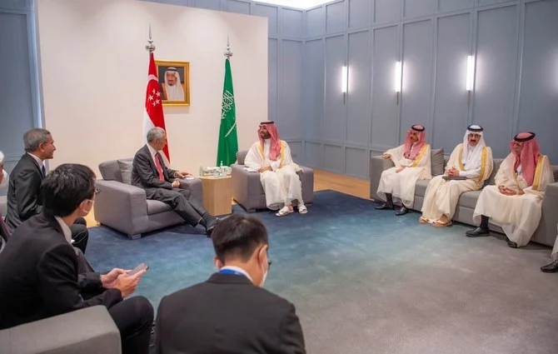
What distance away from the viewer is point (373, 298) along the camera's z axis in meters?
3.48

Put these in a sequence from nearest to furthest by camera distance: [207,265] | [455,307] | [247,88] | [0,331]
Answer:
[0,331]
[455,307]
[207,265]
[247,88]

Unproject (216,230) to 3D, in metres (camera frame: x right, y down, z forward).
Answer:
(-0.20, 0.17, 1.49)

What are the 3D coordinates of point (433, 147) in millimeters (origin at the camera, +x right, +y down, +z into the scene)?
(2285, -444, 6965)

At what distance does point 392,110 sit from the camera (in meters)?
7.54

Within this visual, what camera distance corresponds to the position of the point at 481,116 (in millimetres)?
6289

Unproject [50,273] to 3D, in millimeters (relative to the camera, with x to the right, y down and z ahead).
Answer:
(-884, 374, 1821)

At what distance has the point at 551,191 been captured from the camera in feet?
14.9

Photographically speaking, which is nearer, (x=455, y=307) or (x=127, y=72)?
(x=455, y=307)

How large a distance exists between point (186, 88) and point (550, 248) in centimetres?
477

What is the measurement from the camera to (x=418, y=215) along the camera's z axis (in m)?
5.84

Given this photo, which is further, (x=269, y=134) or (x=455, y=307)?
(x=269, y=134)

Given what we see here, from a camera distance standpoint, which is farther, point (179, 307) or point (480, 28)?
point (480, 28)

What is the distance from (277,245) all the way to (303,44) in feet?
18.1

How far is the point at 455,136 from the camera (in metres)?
6.63

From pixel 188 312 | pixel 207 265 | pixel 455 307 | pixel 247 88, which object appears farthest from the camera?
pixel 247 88

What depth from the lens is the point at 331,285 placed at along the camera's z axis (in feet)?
12.2

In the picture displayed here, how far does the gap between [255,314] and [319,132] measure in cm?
811

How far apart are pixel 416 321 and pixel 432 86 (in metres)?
4.57

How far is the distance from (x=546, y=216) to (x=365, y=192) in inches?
115

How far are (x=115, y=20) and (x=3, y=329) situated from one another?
191 inches

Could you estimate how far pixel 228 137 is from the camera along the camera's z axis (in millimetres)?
6762

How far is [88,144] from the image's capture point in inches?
232
